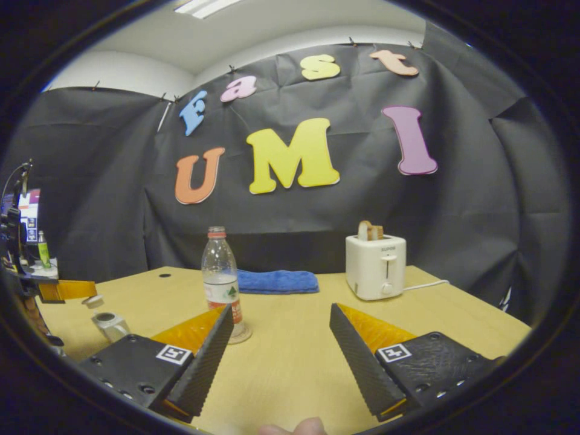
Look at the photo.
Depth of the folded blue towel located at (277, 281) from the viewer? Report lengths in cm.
59.4 cm
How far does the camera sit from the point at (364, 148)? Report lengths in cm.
62.4 cm
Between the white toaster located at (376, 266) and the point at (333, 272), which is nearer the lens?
The white toaster located at (376, 266)
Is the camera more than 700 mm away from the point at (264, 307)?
No
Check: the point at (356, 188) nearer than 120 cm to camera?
Yes
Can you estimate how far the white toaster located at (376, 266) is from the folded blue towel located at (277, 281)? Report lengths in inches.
12.8 in
